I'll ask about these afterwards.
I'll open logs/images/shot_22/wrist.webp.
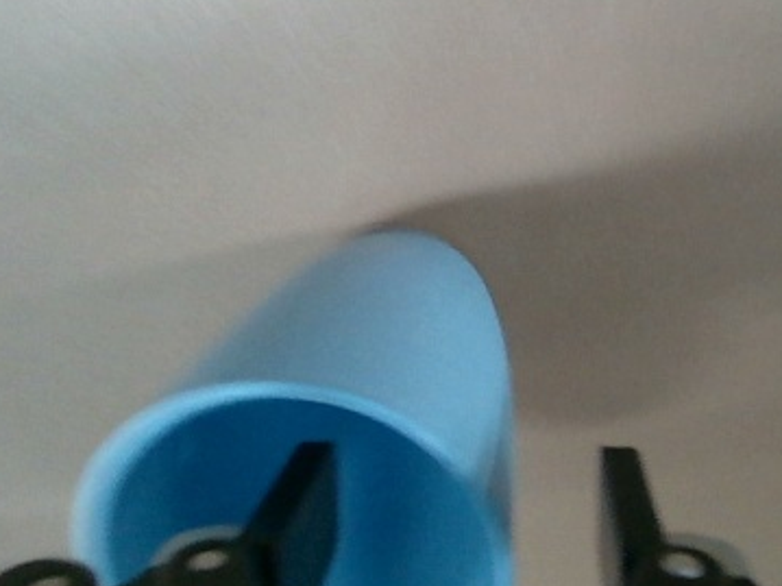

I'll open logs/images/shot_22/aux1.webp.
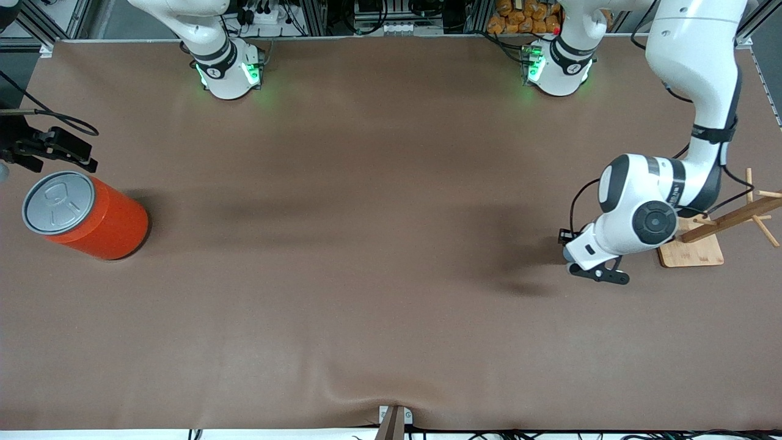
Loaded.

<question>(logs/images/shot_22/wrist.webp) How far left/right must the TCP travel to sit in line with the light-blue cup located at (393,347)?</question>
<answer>0.5 in to the left</answer>
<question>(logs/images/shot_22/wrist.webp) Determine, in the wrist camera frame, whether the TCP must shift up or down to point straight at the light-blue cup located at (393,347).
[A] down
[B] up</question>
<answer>[B]</answer>
